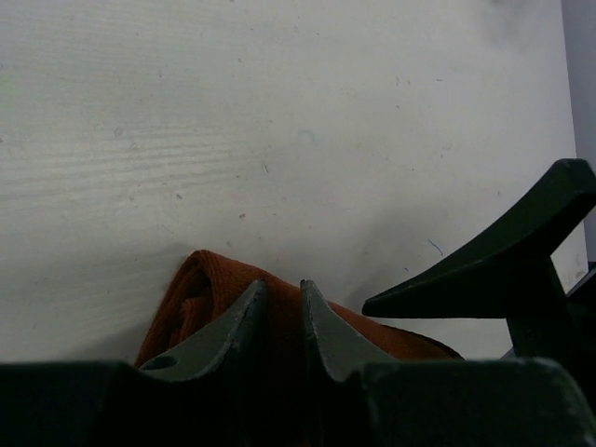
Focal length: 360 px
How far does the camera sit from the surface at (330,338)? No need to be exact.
3 inches.
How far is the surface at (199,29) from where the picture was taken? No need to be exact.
7 inches.
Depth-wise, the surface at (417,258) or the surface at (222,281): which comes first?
The surface at (222,281).
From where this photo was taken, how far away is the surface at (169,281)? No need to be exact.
6 inches.
